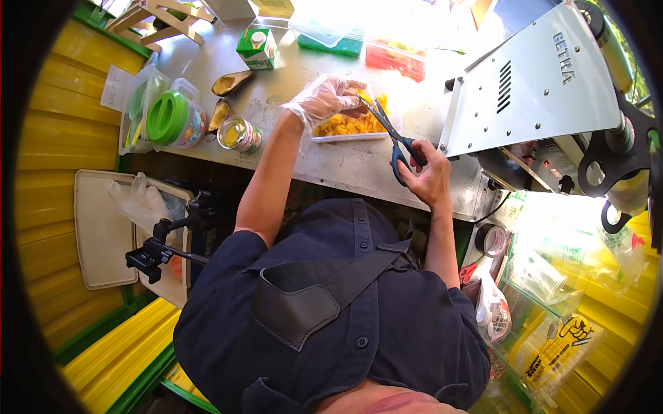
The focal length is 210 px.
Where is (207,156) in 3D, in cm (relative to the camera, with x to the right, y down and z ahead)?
(-35.7, -11.9, 48.4)

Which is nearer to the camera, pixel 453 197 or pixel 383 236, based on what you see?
pixel 383 236

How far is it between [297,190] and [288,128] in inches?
42.04

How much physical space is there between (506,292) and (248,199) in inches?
32.04

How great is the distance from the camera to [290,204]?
1.373 metres

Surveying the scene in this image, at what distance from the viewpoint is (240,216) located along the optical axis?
1.186 ft

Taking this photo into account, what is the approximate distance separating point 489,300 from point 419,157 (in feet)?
1.586

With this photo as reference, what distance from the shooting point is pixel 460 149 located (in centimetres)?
39.2

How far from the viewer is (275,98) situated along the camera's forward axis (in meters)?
0.490

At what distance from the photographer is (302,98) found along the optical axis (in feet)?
0.996

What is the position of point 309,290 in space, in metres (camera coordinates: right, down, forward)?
(-0.031, 0.089, 0.195)

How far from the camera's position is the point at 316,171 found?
0.506 metres

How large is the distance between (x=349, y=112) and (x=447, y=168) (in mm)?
214

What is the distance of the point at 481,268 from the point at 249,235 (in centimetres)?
65.4

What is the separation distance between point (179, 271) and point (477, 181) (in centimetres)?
114.2

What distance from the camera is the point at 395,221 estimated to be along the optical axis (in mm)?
1263

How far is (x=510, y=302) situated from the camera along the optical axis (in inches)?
21.12

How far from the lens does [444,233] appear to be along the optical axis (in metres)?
0.378

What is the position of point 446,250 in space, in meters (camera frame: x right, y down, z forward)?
(0.210, 0.101, 0.380)
